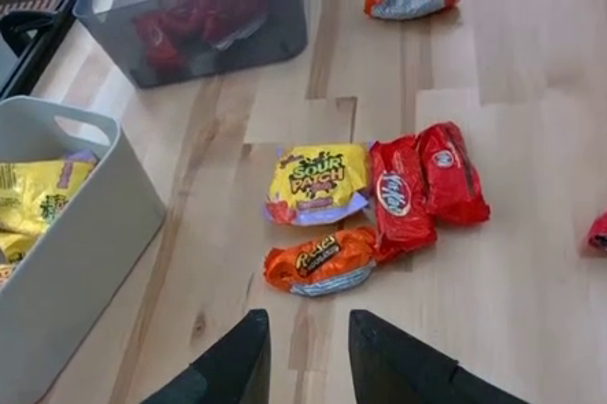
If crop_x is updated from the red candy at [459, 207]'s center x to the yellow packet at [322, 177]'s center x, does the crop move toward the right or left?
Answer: left
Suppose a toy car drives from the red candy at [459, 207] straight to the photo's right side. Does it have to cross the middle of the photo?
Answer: no
